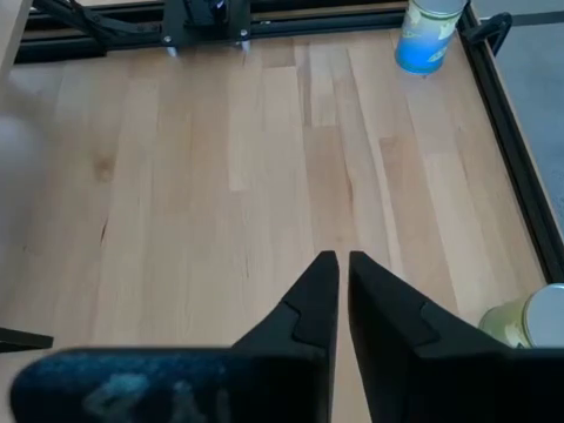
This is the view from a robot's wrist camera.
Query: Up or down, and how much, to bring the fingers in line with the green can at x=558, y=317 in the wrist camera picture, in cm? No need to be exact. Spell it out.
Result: Thirteen centimetres down.
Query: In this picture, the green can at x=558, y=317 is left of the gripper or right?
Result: Right.
